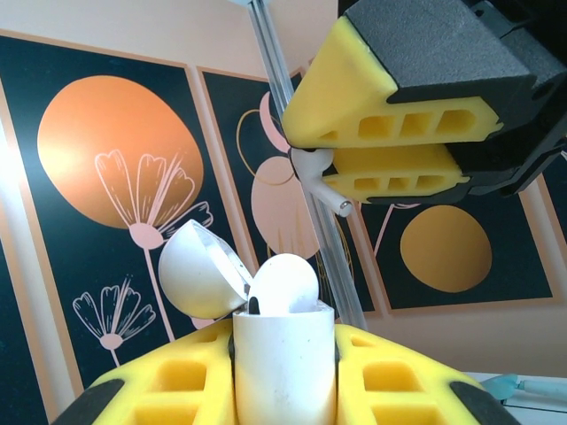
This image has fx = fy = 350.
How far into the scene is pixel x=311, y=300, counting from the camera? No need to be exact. Roughly 7 centimeters.
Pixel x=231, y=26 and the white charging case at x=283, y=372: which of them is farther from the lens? Pixel x=231, y=26.
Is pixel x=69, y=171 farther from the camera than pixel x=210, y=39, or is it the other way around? Pixel x=210, y=39 is further.
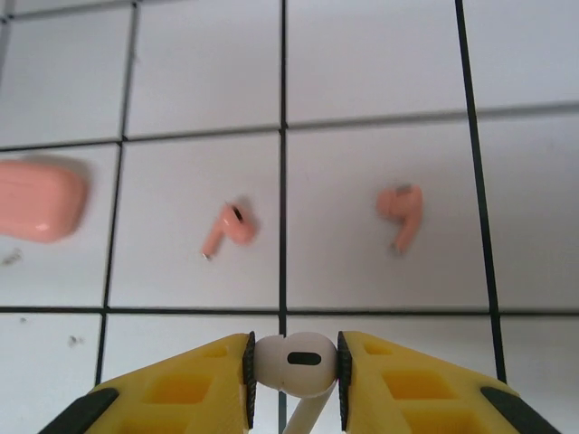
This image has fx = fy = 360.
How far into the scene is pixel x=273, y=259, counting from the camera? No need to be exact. Roughly 19 centimeters.
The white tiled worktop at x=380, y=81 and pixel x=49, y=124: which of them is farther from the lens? Pixel x=49, y=124.
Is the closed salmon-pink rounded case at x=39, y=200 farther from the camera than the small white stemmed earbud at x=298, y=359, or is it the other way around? The closed salmon-pink rounded case is further.
